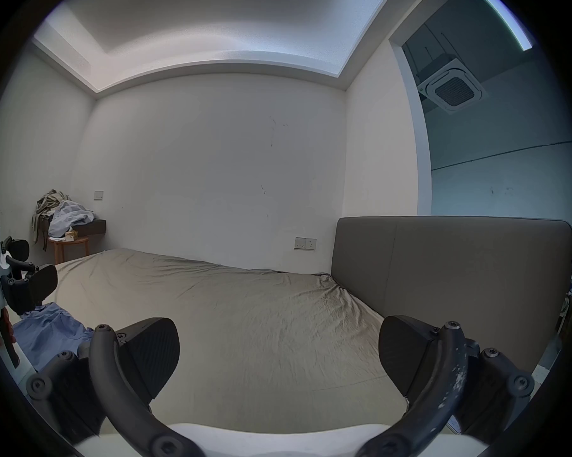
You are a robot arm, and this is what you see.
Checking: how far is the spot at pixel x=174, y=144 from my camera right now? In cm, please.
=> 129.7 cm.
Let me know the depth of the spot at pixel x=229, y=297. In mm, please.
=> 843 mm.
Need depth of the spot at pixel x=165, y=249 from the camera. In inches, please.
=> 52.3 in.
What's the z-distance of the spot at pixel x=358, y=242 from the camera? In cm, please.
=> 106.1 cm.
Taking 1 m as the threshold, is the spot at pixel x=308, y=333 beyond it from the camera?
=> Nope.
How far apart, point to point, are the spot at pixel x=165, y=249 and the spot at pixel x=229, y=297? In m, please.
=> 0.914 m.
